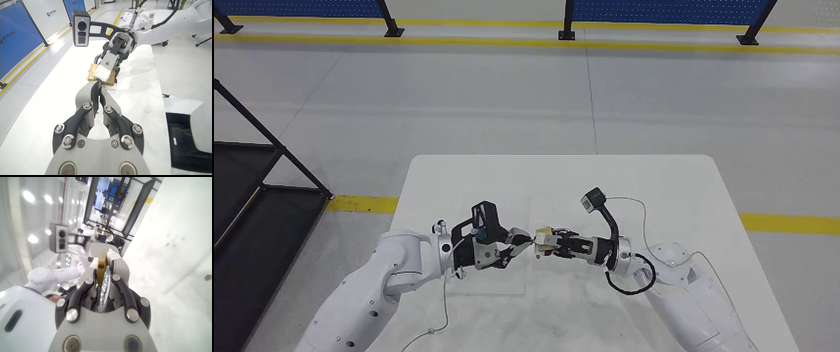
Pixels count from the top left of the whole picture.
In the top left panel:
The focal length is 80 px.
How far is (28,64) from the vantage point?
1.754 meters

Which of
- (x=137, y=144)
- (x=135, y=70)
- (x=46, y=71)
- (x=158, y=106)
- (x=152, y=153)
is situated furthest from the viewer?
(x=46, y=71)

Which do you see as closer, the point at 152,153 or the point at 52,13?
the point at 152,153

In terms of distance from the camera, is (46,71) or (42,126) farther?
(46,71)

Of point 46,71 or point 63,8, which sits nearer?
point 46,71

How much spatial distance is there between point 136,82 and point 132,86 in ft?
0.111

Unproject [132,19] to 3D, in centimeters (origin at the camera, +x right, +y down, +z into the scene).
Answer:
(7.5, -16.1, 17.5)

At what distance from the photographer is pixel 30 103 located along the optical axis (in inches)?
14.40

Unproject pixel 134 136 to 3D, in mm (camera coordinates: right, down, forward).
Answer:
(29, 41, 66)

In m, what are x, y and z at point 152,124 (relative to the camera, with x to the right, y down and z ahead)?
(0.173, 0.119, 0.254)

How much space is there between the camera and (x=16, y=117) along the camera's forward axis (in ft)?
3.363

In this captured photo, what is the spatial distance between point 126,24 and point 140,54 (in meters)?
0.321

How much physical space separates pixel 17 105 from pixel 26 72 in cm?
79.6

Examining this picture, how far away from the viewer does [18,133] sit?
0.941 feet

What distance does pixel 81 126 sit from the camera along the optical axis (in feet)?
0.242

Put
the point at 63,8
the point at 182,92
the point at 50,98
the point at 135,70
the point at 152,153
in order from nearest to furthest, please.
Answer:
the point at 152,153
the point at 50,98
the point at 135,70
the point at 182,92
the point at 63,8

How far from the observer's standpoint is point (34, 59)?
1834 mm

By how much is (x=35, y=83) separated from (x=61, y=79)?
132.8cm

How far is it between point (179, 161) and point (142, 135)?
0.681 m

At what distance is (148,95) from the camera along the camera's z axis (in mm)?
314

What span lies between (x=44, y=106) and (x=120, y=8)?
5.086 m

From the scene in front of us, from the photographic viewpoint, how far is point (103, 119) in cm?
28.5

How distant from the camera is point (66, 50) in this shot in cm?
186.4
